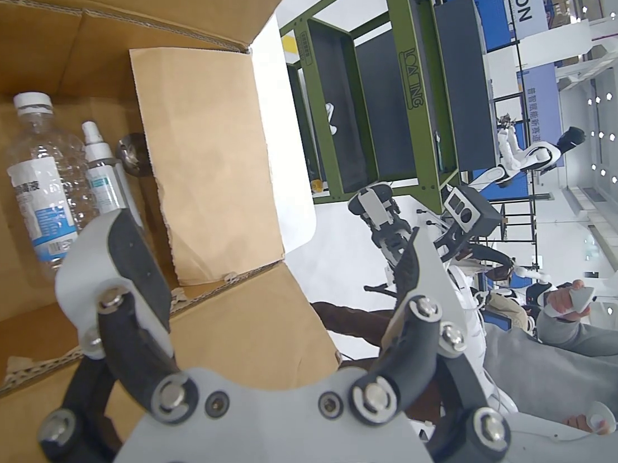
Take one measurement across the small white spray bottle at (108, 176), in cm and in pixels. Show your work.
Physical span ≈ 3.4 cm
Endpoints: (90, 183), (122, 171)
Apparent span = √((122 − 90)² + (183 − 171)²) = 34 px
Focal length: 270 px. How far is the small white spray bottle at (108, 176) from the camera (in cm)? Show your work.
Distance from the camera = focal length × physical span / apparent span = 270 × 3.4 / 34 = 27.0 cm
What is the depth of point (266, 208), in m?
0.297
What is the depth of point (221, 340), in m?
0.204
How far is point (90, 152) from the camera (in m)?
0.271
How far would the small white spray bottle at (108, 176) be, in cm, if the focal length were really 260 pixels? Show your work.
Distance from the camera = focal length × physical span / apparent span = 260 × 3.4 / 34 = 26.0 cm
